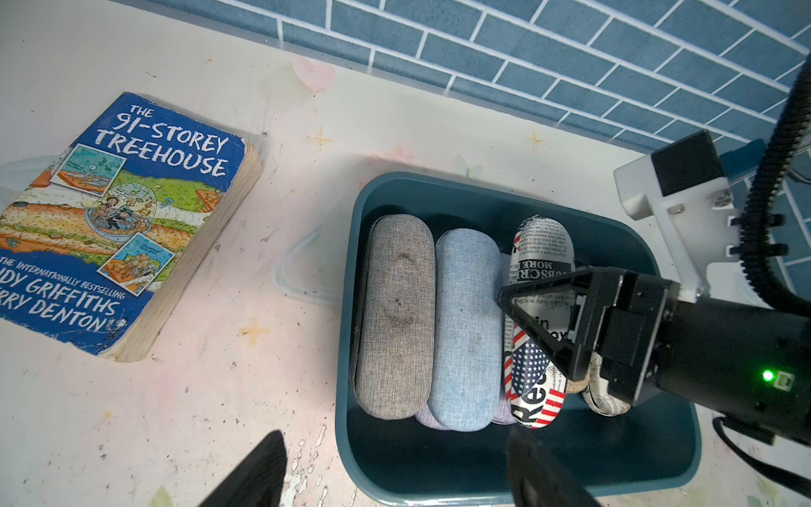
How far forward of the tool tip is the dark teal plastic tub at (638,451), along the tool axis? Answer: Something like 11.7 cm.
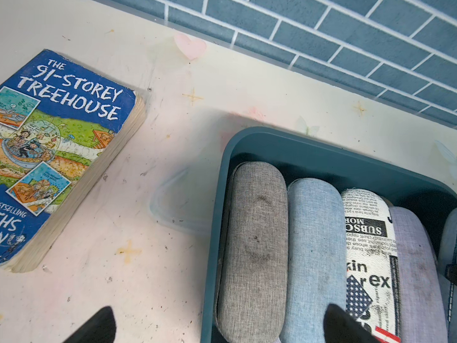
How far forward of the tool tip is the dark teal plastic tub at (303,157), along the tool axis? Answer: Something like 18.9 cm.
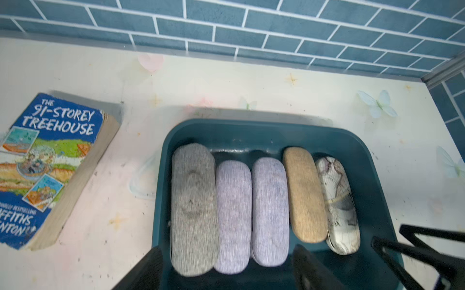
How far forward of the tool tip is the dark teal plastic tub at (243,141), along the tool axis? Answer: Something like 22.0 cm.
